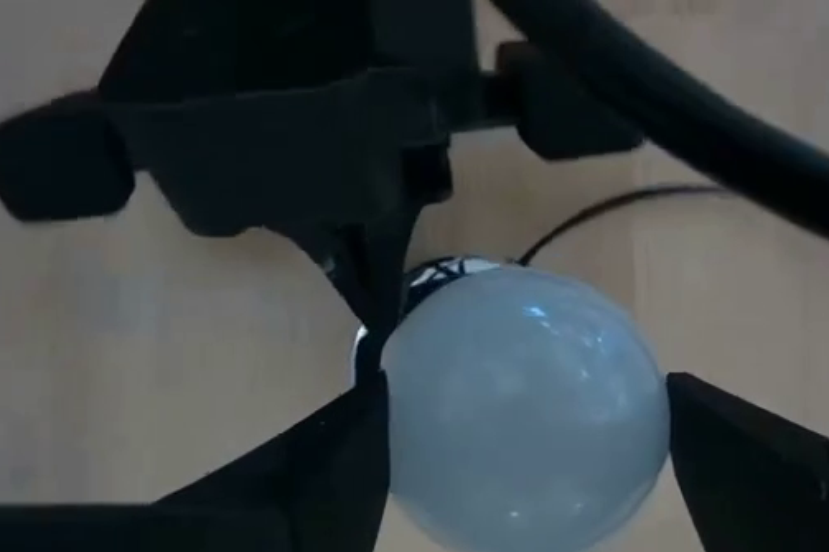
Query: What's the depth to the lightbulb at column 521, row 411? Use m. Leave out the unit.
Result: 0.096
